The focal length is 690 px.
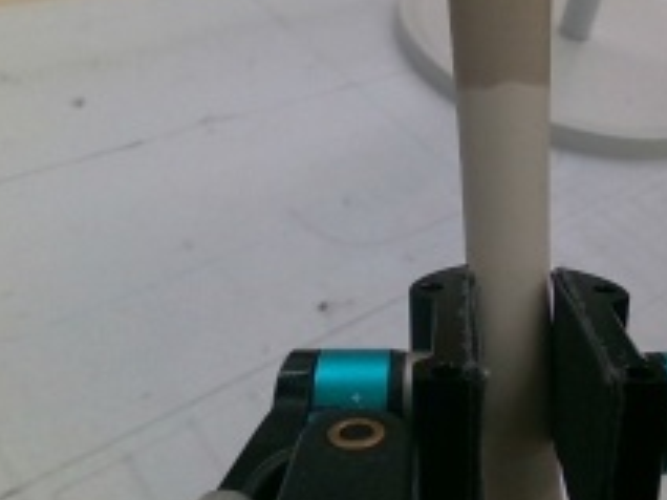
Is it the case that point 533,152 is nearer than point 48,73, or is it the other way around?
point 533,152

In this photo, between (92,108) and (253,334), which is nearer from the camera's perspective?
(253,334)

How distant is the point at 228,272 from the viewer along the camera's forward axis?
258mm

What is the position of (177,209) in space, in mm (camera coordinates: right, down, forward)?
(-59, -15, 280)

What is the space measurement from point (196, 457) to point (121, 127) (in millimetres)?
165

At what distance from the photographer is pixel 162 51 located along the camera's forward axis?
361 mm

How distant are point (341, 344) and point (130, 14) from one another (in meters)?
0.239

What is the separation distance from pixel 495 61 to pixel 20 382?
0.183m

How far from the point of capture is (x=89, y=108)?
0.322 metres

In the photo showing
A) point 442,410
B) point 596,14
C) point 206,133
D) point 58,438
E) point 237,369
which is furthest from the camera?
point 596,14

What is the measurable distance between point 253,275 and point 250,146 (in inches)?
3.04

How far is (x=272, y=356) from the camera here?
23.1 centimetres

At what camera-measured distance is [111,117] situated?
318 millimetres

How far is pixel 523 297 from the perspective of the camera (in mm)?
93

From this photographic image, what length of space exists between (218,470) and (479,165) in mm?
141

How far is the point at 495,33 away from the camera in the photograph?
95 millimetres

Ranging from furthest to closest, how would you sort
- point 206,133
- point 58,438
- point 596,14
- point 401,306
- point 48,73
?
point 596,14 > point 48,73 > point 206,133 > point 401,306 > point 58,438

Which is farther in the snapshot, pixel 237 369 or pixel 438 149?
pixel 438 149

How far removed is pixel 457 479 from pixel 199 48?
12.80 inches

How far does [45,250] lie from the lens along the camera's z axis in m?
0.260

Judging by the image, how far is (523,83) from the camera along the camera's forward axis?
95 millimetres

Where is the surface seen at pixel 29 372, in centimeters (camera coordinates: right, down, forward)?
(-9.1, 3.8, 22.3)

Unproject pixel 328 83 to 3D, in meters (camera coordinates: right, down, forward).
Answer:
(-0.001, -0.083, 0.352)
